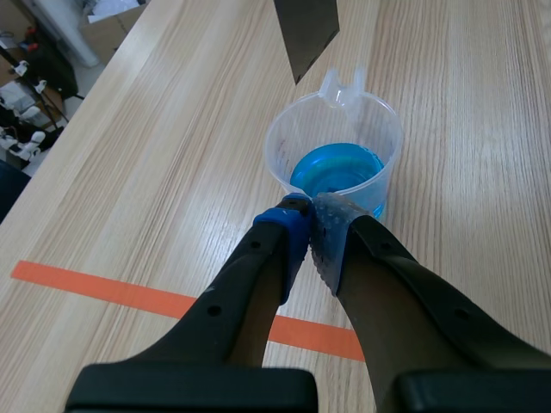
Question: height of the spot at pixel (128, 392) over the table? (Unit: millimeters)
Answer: approximately 221 millimetres

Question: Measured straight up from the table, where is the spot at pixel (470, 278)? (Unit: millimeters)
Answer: approximately 0 millimetres

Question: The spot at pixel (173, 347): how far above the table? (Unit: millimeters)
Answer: approximately 209 millimetres

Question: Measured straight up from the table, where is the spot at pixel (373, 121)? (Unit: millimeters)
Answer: approximately 68 millimetres

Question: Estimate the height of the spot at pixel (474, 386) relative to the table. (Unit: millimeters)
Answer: approximately 212 millimetres

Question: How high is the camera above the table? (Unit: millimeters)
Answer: approximately 260 millimetres

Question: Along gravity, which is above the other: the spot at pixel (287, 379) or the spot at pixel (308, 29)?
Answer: the spot at pixel (287, 379)

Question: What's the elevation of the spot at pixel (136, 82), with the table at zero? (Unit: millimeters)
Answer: approximately 0 millimetres

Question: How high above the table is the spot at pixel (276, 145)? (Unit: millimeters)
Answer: approximately 73 millimetres

